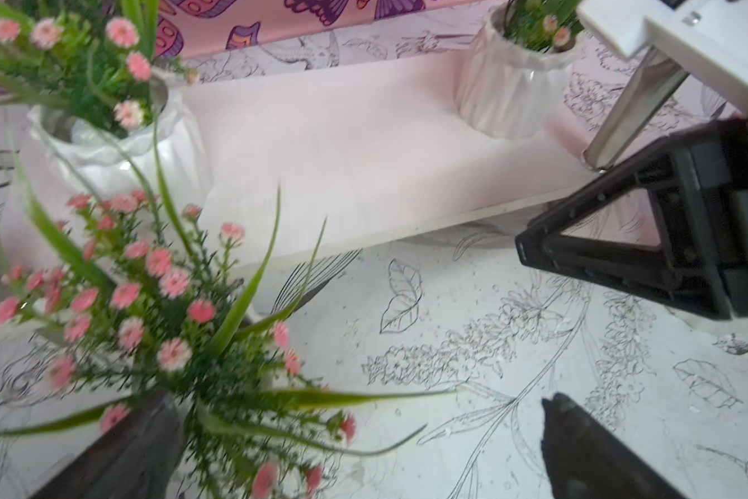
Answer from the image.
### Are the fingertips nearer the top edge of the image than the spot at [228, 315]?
no

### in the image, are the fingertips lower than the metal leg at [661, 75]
yes

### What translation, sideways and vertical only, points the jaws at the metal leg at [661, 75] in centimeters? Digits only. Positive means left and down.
(-21.8, -4.0)

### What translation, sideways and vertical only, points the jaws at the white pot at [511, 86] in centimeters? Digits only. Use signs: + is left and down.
(-12.6, -2.4)

